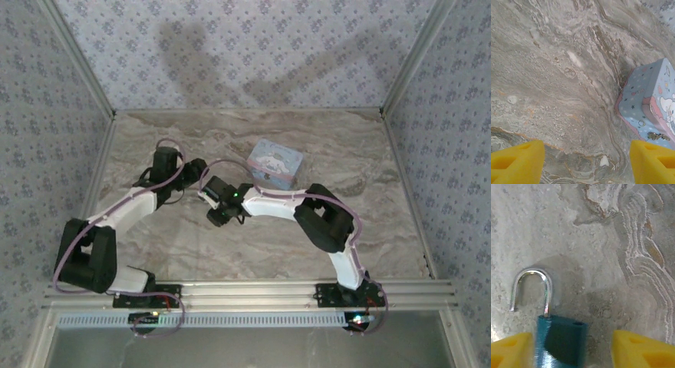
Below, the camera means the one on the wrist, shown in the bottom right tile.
> how far up or down should you move the gripper, in its own frame, to line up on the silver shackle @ x=548, y=294 (centimeters)? Just the number. Count up as positive.
+1
> Say whether the silver shackle @ x=548, y=294 is left of the gripper. Answer yes or no.
yes
> How much farther forward along the approach axis is the silver shackle @ x=548, y=294 than the fingertips (centimeters)? Just the number.
2
> Where along the depth axis is the padlock @ x=559, y=345, counting from the camera (centimeters)? Just the number.
9
